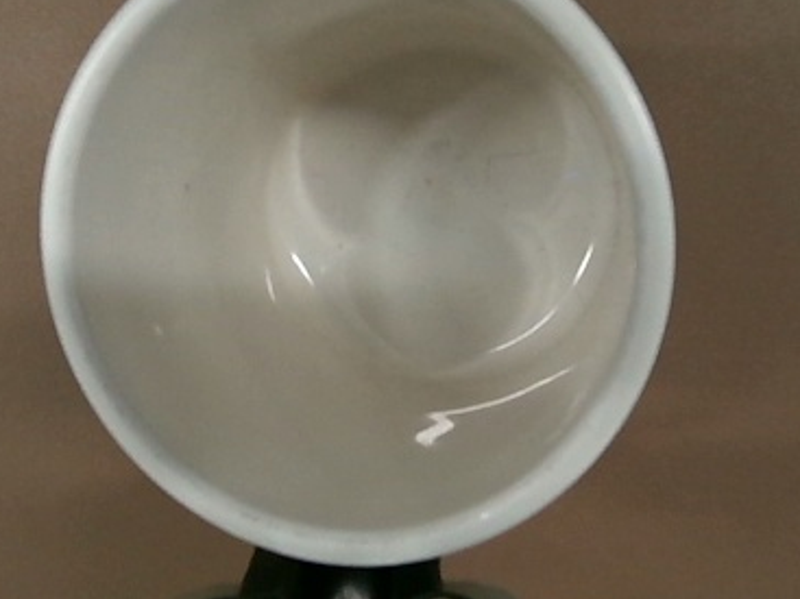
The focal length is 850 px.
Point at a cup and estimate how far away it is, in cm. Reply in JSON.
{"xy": [356, 216], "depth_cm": 20.2}
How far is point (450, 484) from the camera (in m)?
0.136
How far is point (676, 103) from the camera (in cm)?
20.8
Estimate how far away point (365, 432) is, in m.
0.165
